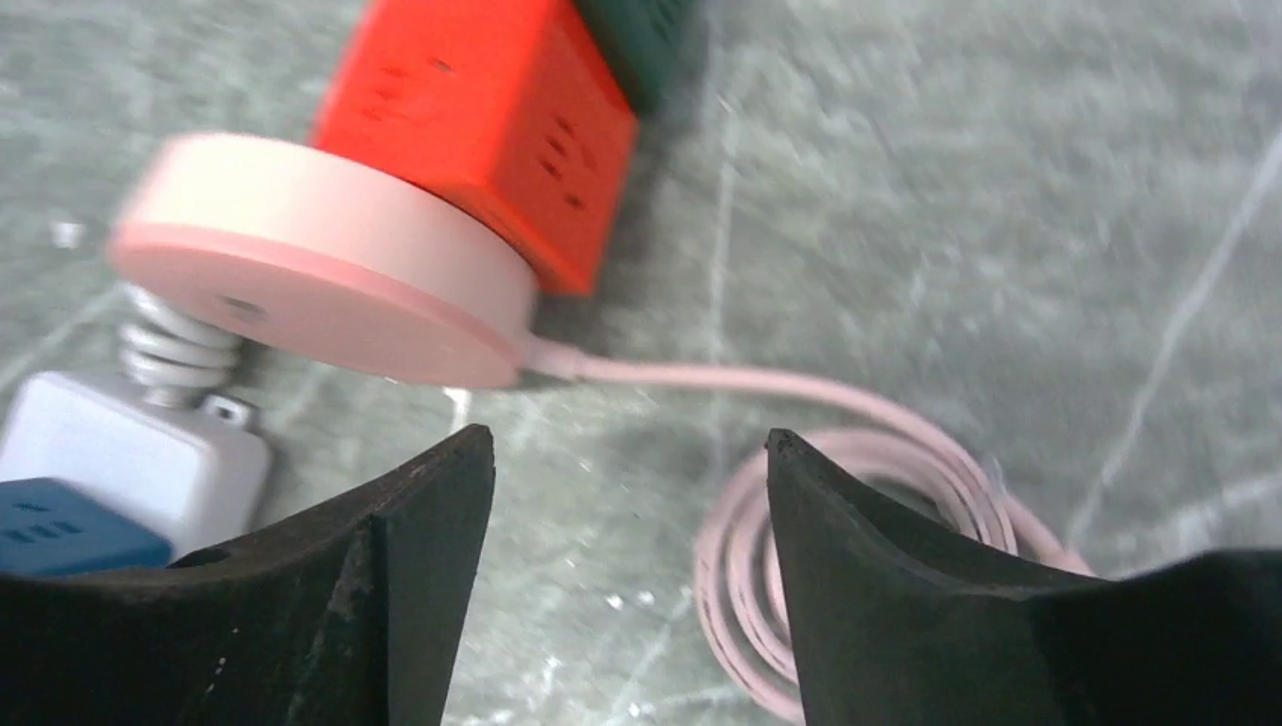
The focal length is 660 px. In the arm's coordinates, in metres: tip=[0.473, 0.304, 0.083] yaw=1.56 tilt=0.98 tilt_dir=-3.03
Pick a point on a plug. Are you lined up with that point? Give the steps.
Plug: at (64, 536)
Where the gripper would land if lowered vertically: (673, 436)
Offset right in the image ~ -0.170 m
Offset up in the image ~ -0.029 m
Image right, in the arm's axes = (cos(yaw), sin(yaw)) = (cos(1.56), sin(1.56)) = (0.011, 1.000)
Image up, in the arm's axes = (-sin(yaw), cos(yaw)) = (-1.000, 0.011)
Move = offset right * image right + offset up * image up = -0.170 * (0.011, 1.000) + (-0.029) * (-1.000, 0.011) = (0.027, -0.170) m
New position = tip + move = (0.473, 0.304) + (0.027, -0.170) = (0.500, 0.134) m
Distance to move = sqrt(0.027**2 + (-0.170)**2) = 0.172 m
Lined up (within 0.02 m)? 0.172 >= 0.02, so no
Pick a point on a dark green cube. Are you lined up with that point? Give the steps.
Dark green cube: at (629, 52)
Where the gripper would land if lowered vertically: (673, 436)
Offset right in the image ~ -0.004 m
Offset up in the image ~ 0.105 m
Image right, in the arm's axes = (cos(yaw), sin(yaw)) = (cos(1.56), sin(1.56)) = (0.011, 1.000)
Image up, in the arm's axes = (-sin(yaw), cos(yaw)) = (-1.000, 0.011)
Move = offset right * image right + offset up * image up = -0.004 * (0.011, 1.000) + 0.105 * (-1.000, 0.011) = (-0.105, -0.003) m
New position = tip + move = (0.473, 0.304) + (-0.105, -0.003) = (0.368, 0.301) m
Distance to move = sqrt((-0.105)**2 + (-0.003)**2) = 0.105 m
Lined up (within 0.02 m)? 0.105 >= 0.02, so no
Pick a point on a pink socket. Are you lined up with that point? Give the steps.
Pink socket: at (286, 242)
Where the gripper would land if lowered vertically: (673, 436)
Offset right in the image ~ -0.066 m
Offset up in the image ~ 0.041 m
Image right, in the arm's axes = (cos(yaw), sin(yaw)) = (cos(1.56), sin(1.56)) = (0.011, 1.000)
Image up, in the arm's axes = (-sin(yaw), cos(yaw)) = (-1.000, 0.011)
Move = offset right * image right + offset up * image up = -0.066 * (0.011, 1.000) + 0.041 * (-1.000, 0.011) = (-0.042, -0.066) m
New position = tip + move = (0.473, 0.304) + (-0.042, -0.066) = (0.431, 0.238) m
Distance to move = sqrt((-0.042)**2 + (-0.066)**2) = 0.078 m
Lined up (within 0.02 m)? 0.078 >= 0.02, so no
